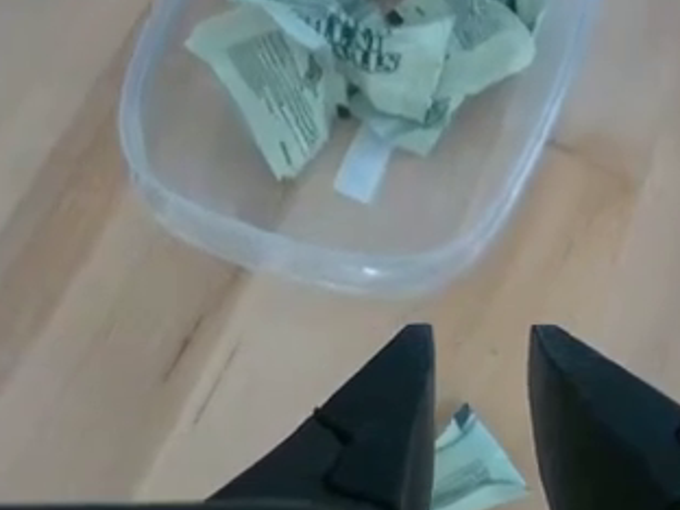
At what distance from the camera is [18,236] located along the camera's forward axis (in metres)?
0.208

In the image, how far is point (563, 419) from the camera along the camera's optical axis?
0.085 metres

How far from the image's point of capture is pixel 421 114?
0.192m

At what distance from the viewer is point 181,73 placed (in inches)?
8.73

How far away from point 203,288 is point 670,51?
157mm

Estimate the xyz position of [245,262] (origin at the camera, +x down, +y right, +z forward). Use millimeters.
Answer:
(2, -25, 198)

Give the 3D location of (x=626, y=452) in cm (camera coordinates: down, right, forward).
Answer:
(1.9, 2.7, 6.6)

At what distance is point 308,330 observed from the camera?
0.621ft

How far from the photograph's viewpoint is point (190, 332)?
19.3 cm

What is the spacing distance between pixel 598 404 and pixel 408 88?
0.129 meters

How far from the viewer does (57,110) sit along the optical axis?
0.222 metres

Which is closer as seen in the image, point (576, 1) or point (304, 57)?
point (304, 57)

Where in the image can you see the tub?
(184, 179)

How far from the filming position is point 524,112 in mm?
206

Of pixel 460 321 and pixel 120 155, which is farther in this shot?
pixel 120 155

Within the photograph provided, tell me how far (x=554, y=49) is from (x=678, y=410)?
0.543 ft

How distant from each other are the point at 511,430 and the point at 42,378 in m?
0.120

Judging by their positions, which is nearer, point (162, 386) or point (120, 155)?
point (162, 386)
